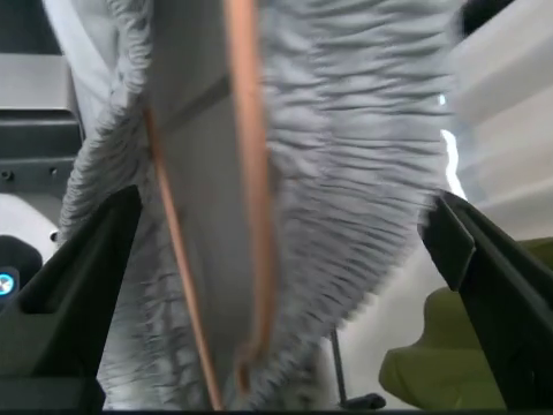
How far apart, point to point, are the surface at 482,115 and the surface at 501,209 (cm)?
35.2

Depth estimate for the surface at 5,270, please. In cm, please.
27.2

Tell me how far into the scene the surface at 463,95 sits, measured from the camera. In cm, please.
136.8

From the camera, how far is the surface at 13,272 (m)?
0.273

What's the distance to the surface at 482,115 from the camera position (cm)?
139.5

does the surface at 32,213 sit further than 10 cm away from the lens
yes

